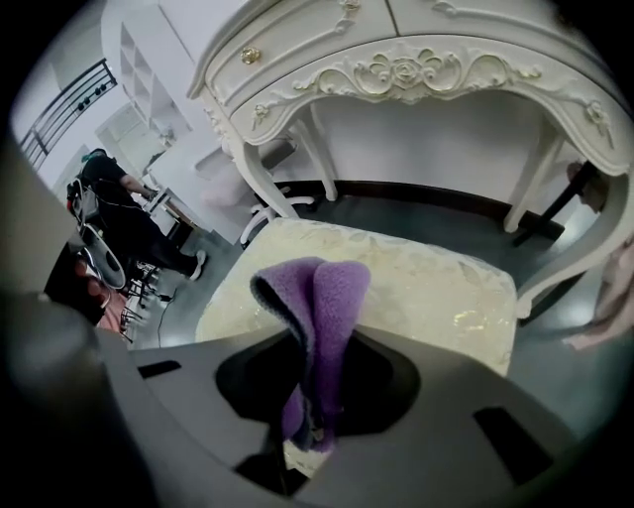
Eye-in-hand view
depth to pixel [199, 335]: 16.2 cm
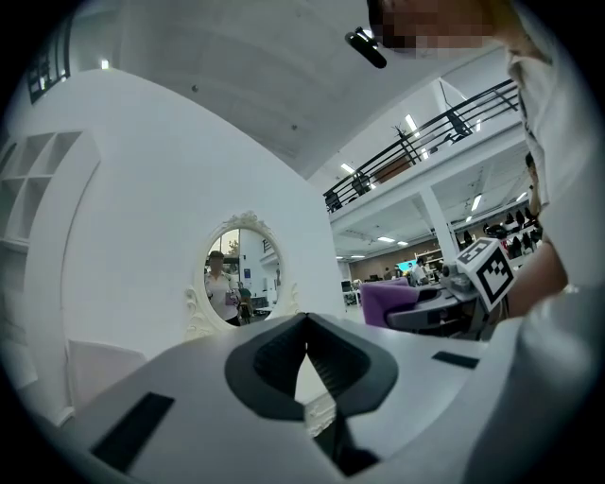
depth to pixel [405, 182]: 215.8 cm
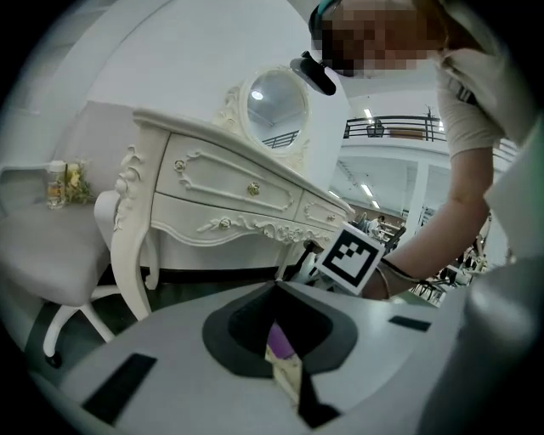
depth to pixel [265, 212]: 36.8 cm
